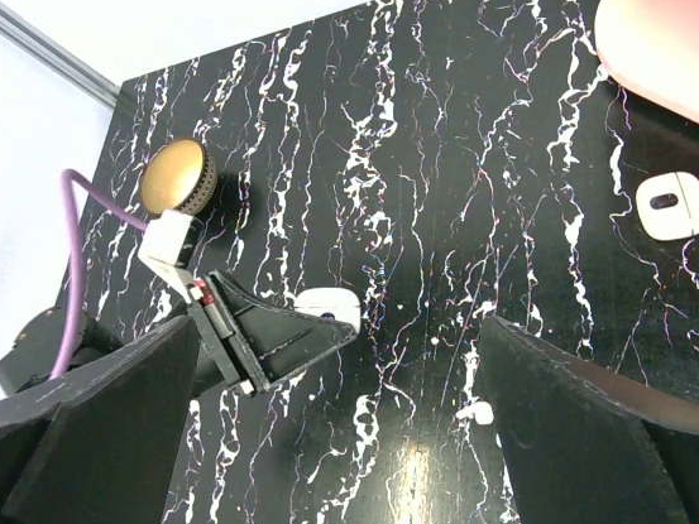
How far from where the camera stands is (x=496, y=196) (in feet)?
1.557

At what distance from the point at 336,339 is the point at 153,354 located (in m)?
0.270

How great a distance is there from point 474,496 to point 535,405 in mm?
334

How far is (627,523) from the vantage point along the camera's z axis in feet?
0.241

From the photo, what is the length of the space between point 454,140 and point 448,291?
16.2cm

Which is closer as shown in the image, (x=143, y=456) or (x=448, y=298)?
(x=143, y=456)

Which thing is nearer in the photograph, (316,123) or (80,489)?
(80,489)

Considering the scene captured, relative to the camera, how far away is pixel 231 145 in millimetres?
673

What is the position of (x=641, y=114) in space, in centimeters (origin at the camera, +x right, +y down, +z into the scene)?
(25.7, -13.0, 43.7)

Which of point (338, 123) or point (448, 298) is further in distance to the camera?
point (338, 123)

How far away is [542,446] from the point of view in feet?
0.340

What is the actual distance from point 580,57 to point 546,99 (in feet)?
0.170

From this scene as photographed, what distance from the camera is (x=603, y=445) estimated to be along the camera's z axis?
3.13 inches

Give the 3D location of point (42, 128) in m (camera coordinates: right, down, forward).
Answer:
(-0.486, -0.212, 0.768)

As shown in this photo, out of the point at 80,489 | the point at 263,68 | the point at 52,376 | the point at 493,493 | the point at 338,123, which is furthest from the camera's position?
the point at 263,68

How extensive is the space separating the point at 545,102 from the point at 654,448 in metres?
0.478

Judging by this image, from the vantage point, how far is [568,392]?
0.092m

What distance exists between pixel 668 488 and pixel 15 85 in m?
0.920

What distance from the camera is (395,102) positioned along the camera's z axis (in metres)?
0.568

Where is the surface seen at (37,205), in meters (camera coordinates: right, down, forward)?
(-0.487, -0.089, 0.756)

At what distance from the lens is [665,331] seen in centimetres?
37.5

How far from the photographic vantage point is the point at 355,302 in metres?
0.398

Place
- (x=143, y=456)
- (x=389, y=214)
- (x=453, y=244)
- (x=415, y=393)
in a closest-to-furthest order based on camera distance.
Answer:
(x=143, y=456) → (x=415, y=393) → (x=453, y=244) → (x=389, y=214)
